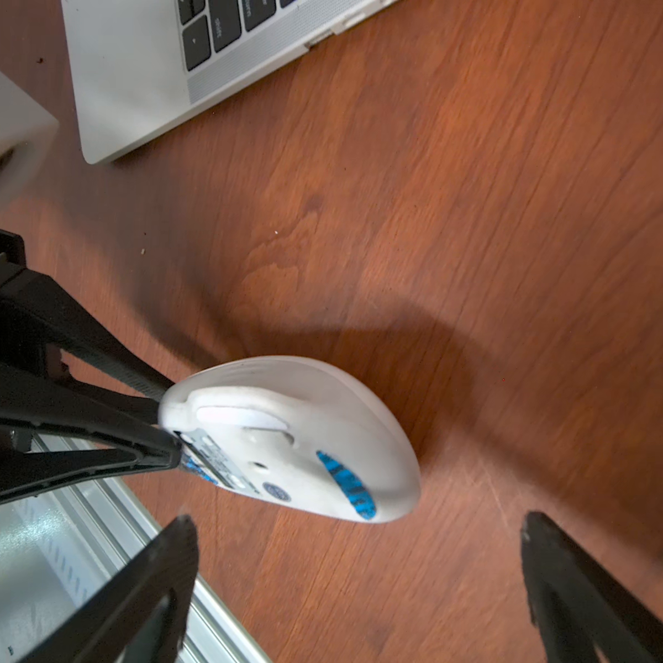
| offset from gripper axis to the white oval mouse | left by 18 millimeters, then up by 8 millimeters |
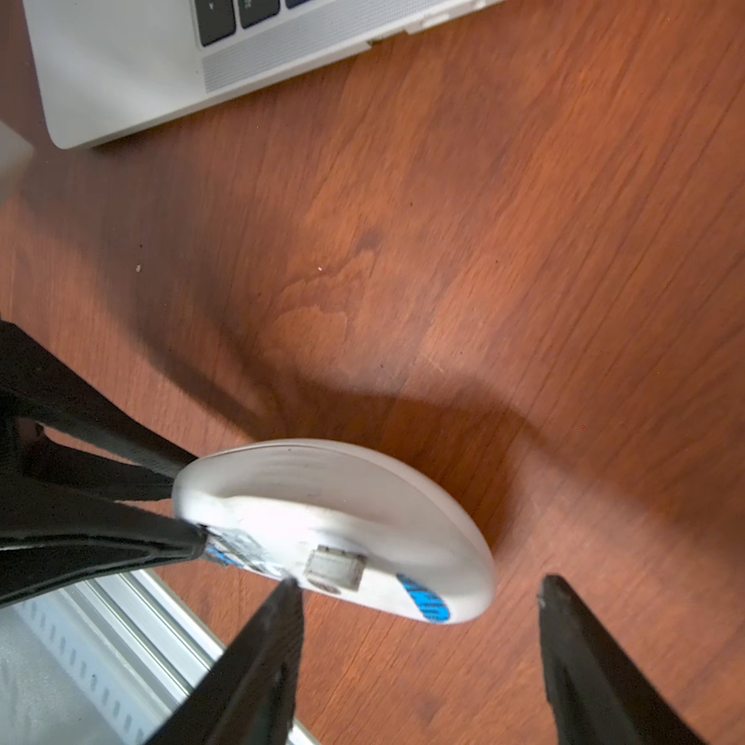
| offset from gripper axis to the white mouse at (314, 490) | left by 34 millimeters, then up by 3 millimeters |
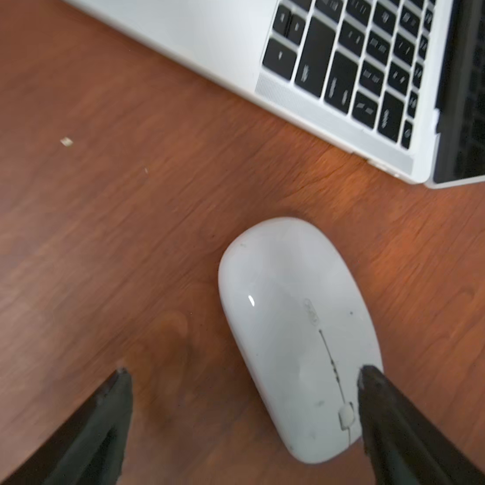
| offset from gripper axis to the white oval mouse at (288, 301) | right by 15 millimeters, then up by 2 millimeters |
